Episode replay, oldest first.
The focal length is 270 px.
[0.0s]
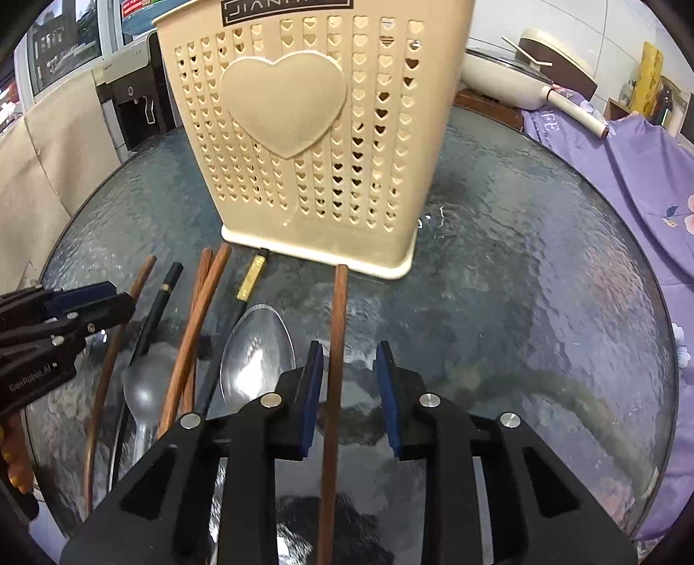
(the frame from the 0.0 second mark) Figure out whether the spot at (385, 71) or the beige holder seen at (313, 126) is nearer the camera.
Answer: the spot at (385, 71)
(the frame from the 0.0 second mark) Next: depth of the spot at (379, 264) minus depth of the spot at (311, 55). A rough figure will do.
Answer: 9cm
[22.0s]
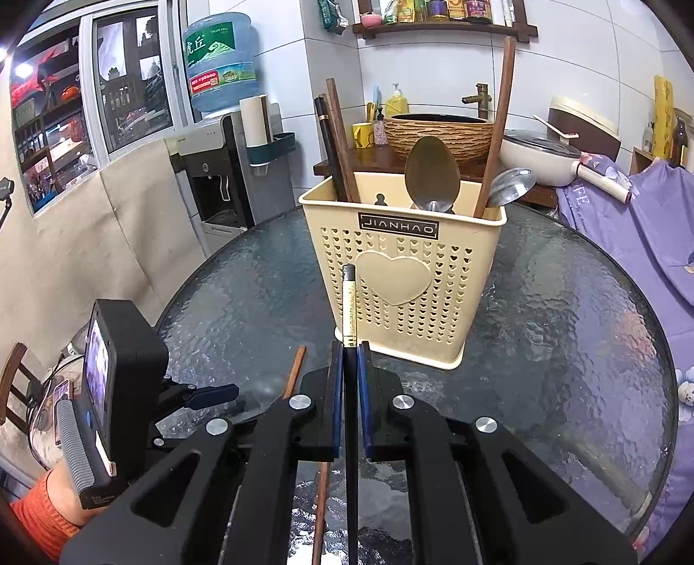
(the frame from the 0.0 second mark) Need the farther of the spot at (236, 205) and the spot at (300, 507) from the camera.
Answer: the spot at (236, 205)
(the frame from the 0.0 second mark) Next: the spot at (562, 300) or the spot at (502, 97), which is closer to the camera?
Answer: the spot at (562, 300)
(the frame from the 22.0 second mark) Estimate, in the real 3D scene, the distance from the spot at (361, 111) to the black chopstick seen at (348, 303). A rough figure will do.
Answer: 122cm
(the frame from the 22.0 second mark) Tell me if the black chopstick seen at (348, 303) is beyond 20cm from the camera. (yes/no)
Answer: no
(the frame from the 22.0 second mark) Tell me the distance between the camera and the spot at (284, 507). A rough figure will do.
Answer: 4cm
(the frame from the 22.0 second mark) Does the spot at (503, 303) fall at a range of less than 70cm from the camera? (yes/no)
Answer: yes
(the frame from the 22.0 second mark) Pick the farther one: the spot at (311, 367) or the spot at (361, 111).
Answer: the spot at (361, 111)
